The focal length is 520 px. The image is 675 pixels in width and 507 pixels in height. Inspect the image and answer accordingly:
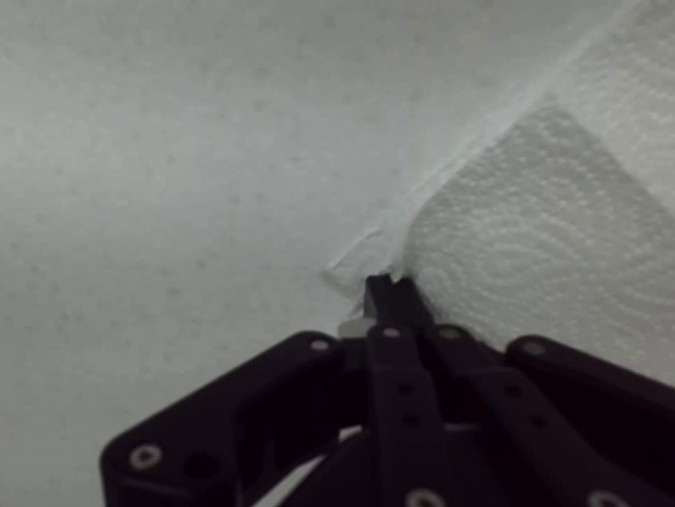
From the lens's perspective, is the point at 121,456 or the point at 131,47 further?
the point at 131,47

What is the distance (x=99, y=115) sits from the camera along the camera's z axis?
0.180m

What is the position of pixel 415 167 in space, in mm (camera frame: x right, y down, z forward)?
(24, -27, 164)

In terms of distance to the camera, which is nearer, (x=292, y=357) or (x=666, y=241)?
(x=292, y=357)

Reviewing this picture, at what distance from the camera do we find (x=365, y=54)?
0.506ft

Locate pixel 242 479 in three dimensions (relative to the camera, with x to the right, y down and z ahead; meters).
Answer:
(-0.018, 0.042, 0.095)

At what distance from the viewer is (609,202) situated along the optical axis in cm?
15.1

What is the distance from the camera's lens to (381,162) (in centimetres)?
16.3

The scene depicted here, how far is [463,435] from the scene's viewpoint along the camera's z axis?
3.80 inches

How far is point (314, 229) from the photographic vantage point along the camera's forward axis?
0.175 meters

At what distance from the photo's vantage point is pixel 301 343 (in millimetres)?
119

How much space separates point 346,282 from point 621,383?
0.088 meters

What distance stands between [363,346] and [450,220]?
55 millimetres

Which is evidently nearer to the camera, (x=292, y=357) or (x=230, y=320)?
(x=292, y=357)

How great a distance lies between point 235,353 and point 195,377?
0.071 feet

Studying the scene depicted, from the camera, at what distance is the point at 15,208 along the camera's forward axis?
19.8 centimetres

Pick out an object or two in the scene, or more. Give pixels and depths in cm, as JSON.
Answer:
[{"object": "towel", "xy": [550, 233], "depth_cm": 15.4}]

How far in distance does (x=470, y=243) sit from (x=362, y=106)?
53 mm
